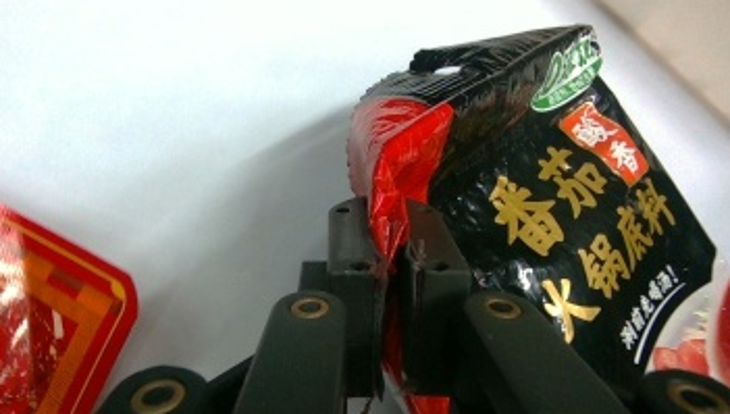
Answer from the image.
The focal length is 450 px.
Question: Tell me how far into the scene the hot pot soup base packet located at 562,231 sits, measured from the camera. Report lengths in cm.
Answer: I'd say 11.9cm.

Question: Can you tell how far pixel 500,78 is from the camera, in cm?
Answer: Close to 11.0cm.

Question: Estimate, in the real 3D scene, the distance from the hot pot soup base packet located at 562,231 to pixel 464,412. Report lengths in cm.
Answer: Estimated: 6.3cm.

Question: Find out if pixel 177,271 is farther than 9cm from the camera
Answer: yes

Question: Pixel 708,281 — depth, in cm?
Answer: 14.4cm.

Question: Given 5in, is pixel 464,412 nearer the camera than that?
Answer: yes

